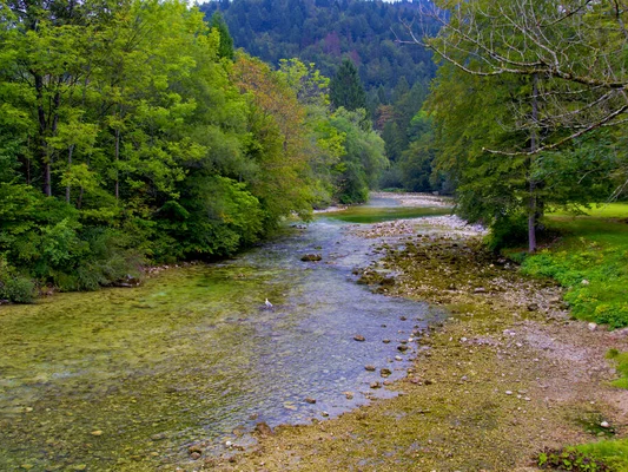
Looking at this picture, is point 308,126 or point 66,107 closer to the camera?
point 66,107

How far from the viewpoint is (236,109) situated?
86.2ft

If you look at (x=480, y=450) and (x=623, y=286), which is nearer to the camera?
(x=480, y=450)

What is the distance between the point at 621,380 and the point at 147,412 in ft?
28.3

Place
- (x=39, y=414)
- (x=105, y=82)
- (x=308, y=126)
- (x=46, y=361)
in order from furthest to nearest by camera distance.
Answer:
(x=308, y=126) → (x=105, y=82) → (x=46, y=361) → (x=39, y=414)

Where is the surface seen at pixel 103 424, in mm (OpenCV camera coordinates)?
(-3426, 3053, 7820)

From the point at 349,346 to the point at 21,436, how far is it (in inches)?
271

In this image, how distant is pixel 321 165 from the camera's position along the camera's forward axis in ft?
151

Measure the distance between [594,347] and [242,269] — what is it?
14.4 meters

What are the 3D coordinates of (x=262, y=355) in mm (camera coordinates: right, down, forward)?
(-1191, 2747, 11061)

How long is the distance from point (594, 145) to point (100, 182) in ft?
61.8

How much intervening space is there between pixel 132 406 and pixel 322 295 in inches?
353

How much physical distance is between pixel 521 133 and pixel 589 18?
11743mm

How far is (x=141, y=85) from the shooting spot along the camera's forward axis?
2027 centimetres

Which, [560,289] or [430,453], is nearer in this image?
[430,453]

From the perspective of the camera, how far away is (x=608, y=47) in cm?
846

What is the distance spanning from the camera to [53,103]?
18160 mm

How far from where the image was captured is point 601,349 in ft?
35.4

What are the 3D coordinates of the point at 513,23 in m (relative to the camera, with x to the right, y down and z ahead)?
(2.16, -2.31, 5.23)

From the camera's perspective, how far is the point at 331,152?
49.7m

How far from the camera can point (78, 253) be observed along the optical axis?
56.2 ft

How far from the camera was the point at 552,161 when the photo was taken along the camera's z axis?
17135 millimetres

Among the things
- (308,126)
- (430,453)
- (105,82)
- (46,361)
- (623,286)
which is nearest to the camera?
(430,453)
